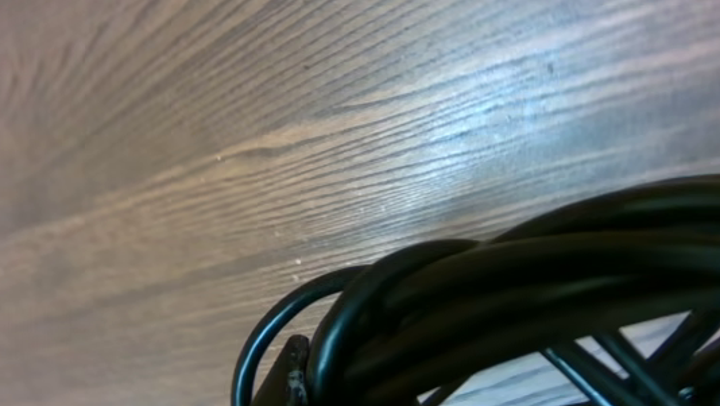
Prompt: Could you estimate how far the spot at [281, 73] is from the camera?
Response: 277 millimeters

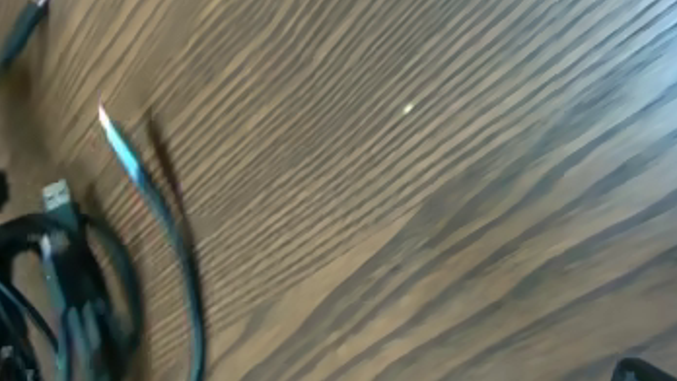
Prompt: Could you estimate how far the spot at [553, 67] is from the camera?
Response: 131 millimeters

